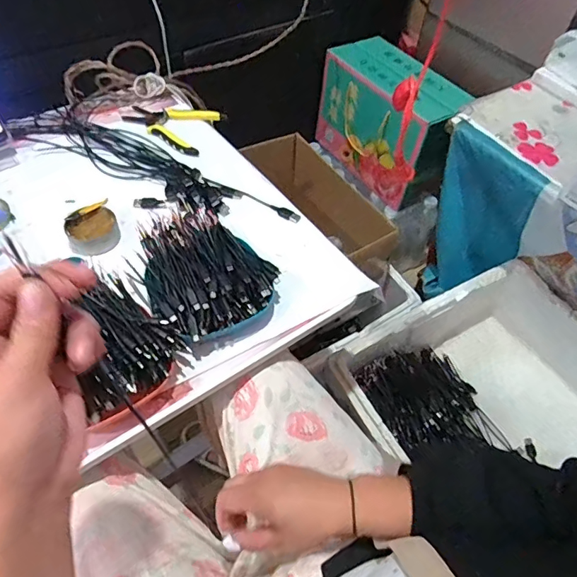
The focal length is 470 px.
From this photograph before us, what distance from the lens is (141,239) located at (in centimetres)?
56.2

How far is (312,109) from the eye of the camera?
1.211m

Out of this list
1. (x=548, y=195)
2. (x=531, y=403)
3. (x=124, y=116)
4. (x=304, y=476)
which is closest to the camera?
(x=304, y=476)

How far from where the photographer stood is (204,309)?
49.4 centimetres

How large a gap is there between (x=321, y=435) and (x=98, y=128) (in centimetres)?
58.0

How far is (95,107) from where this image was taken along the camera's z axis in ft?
2.591

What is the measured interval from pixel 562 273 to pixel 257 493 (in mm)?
638

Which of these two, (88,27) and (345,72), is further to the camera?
(345,72)

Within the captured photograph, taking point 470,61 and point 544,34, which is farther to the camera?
point 470,61

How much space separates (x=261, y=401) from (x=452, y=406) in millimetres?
428

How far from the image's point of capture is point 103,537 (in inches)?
17.50

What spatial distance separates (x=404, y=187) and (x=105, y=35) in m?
0.671

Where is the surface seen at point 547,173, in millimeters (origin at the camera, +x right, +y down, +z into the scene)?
(404, -179, 727)

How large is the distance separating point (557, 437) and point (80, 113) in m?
0.992

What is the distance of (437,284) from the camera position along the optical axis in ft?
3.253

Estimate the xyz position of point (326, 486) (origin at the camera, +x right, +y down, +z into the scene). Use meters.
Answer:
(0.035, 0.181, 0.427)

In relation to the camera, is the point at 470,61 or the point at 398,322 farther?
the point at 470,61

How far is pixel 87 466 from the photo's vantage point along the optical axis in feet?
1.456

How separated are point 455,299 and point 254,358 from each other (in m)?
0.462

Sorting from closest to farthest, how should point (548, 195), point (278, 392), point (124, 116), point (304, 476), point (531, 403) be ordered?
1. point (304, 476)
2. point (278, 392)
3. point (548, 195)
4. point (124, 116)
5. point (531, 403)

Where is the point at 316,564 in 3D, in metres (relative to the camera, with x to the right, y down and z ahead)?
(0.025, 0.248, 0.418)

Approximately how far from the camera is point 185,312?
499mm

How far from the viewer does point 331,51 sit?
1036 mm
